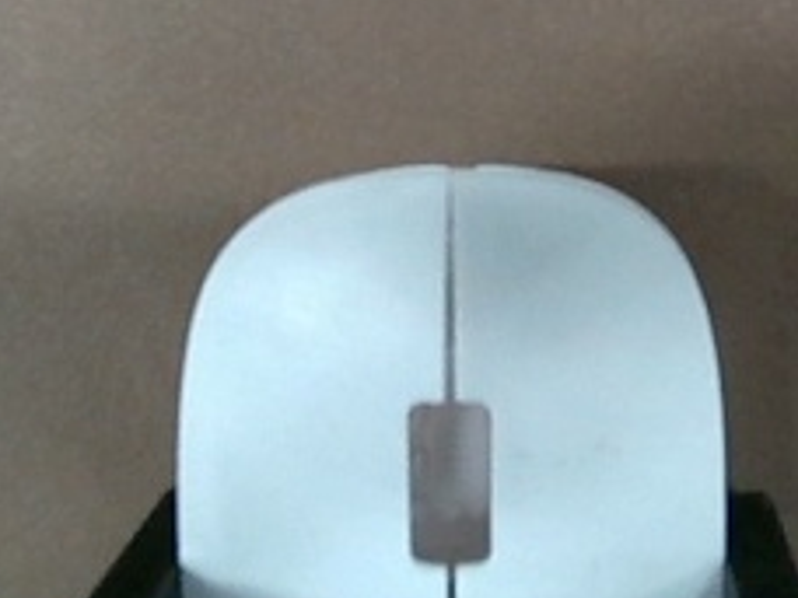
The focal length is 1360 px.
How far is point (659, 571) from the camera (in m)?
0.134
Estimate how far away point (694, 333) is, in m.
0.139
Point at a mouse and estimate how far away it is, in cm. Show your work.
Position in the image: (449, 452)
Opposite edges: (180, 543), (722, 543)
Span in the image = 722 - 180 = 542 px
True span ~ 5.4 cm
Depth = focal length * true span / span in the image = 1360 * 5.4 / 542 = 13.5 cm
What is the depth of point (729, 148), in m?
0.156
